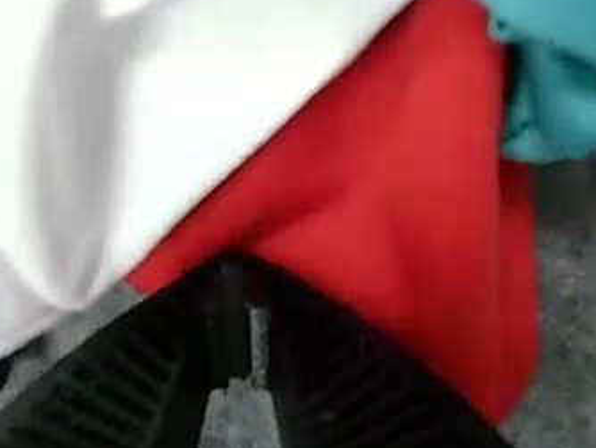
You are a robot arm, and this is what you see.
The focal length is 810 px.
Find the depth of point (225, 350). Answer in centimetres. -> It's roughly 12.1 centimetres from the lens.
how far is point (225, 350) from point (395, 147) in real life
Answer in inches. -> I get 1.5 inches.
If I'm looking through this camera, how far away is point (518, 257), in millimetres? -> 122 millimetres from the camera.
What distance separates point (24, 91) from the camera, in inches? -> The depth is 4.6 inches.
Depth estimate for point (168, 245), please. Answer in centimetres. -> Estimated at 12.6 centimetres.
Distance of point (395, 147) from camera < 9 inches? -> Yes
